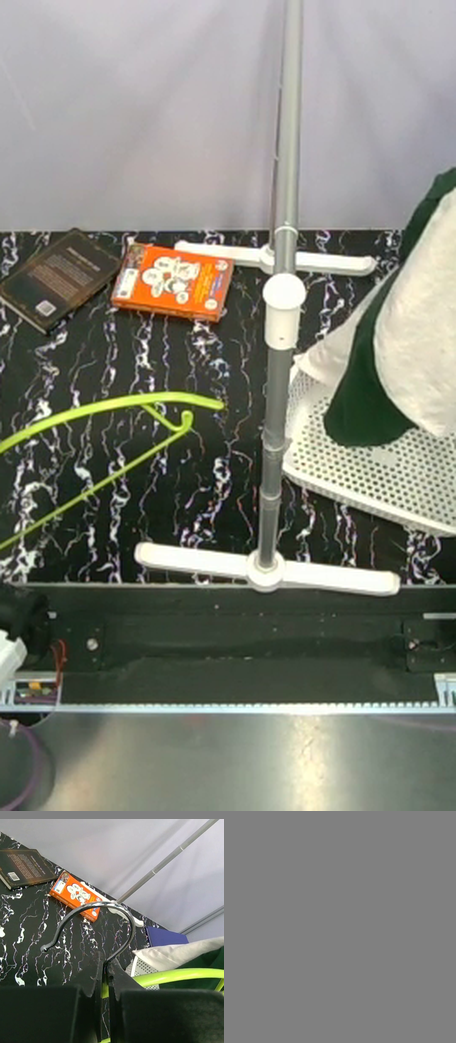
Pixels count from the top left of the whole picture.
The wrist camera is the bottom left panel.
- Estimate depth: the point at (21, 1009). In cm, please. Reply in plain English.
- Looking through the camera, the point at (21, 1009) is about 3.2 centimeters away.
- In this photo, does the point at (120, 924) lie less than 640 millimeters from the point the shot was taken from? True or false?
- False
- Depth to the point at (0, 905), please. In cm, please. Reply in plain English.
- Looking through the camera, the point at (0, 905) is about 50.2 centimeters away.
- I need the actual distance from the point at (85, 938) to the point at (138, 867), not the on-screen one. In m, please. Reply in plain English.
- distance from the point at (85, 938) to the point at (138, 867) is roughly 0.403 meters
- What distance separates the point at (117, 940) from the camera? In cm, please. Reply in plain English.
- The point at (117, 940) lies at roughly 76.2 centimeters from the camera.
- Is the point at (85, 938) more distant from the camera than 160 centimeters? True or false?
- False
